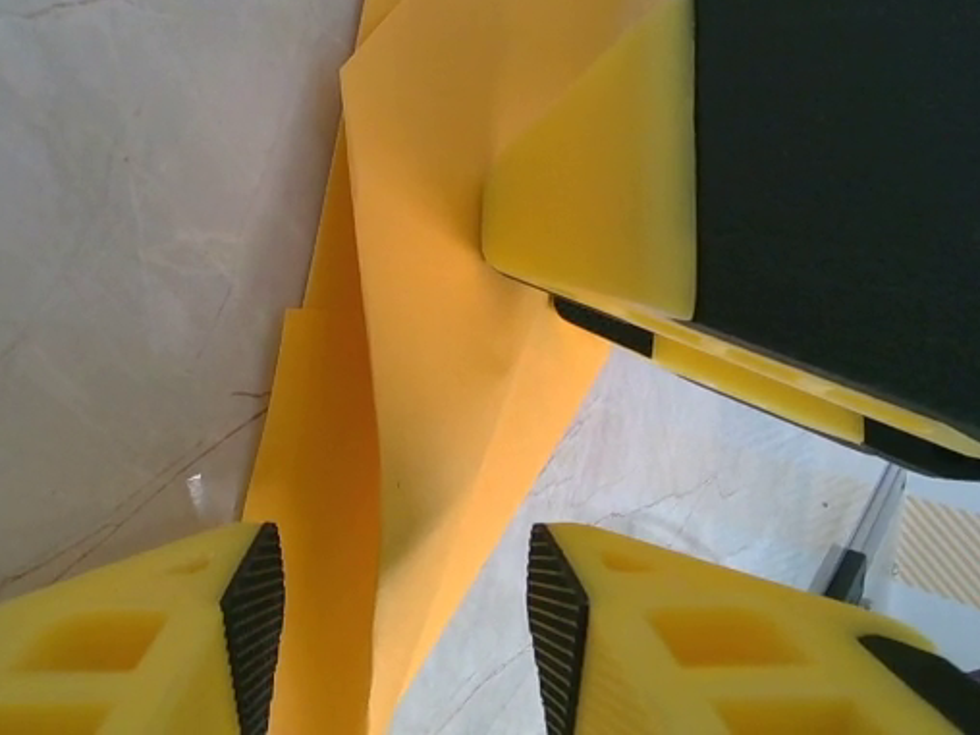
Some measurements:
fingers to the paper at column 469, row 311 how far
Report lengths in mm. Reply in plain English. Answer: Measured at the fingertips, my distance to the paper at column 469, row 311 is 45 mm.
